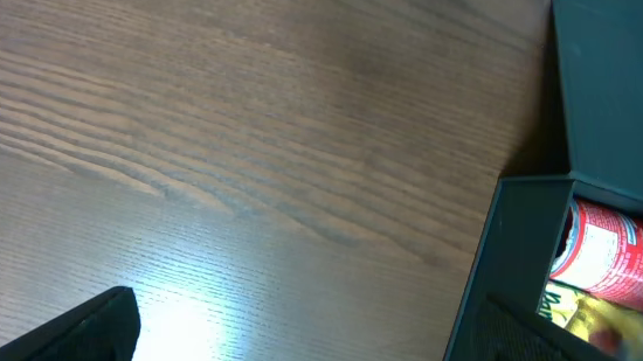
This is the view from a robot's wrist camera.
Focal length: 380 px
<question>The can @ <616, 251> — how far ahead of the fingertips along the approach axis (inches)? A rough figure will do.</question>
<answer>about 5 inches</answer>
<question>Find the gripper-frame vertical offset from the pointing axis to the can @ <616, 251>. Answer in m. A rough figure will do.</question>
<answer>0.08 meters down</answer>
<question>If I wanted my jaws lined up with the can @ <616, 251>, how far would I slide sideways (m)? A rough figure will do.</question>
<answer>0.21 meters to the right</answer>
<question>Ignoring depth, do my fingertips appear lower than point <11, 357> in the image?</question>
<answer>no</answer>
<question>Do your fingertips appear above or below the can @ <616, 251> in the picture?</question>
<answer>below</answer>
